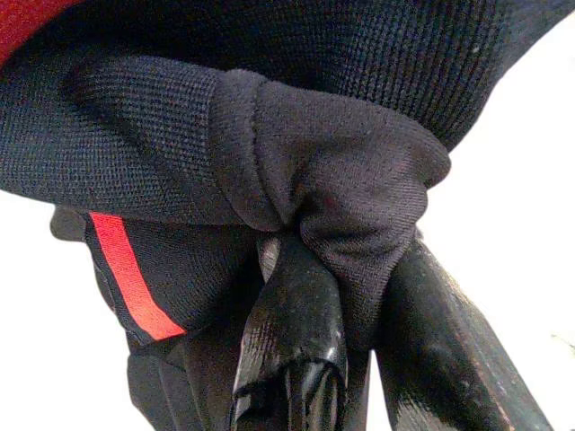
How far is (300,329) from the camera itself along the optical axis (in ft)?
0.189

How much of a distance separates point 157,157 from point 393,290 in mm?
50

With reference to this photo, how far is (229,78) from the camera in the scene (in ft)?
0.211

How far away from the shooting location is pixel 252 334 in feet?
0.203

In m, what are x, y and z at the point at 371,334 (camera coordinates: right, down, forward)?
(0.016, 0.023, 0.069)

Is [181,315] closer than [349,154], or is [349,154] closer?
[349,154]

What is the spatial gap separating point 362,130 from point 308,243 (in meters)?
0.022

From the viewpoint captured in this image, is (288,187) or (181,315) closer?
(288,187)

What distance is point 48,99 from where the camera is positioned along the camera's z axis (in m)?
0.076

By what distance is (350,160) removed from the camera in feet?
0.207

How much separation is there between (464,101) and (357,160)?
24 mm

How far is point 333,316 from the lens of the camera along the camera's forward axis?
0.058m

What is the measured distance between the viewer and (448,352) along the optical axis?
55mm

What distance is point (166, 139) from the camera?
66 millimetres

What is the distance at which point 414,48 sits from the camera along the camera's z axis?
0.210 feet

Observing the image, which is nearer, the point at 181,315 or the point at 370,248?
the point at 370,248

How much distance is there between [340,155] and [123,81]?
4.2 centimetres

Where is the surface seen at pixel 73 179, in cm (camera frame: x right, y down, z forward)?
(-4.4, -0.7, 7.5)

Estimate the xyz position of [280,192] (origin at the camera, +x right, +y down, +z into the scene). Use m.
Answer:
(-0.001, -0.003, 0.067)
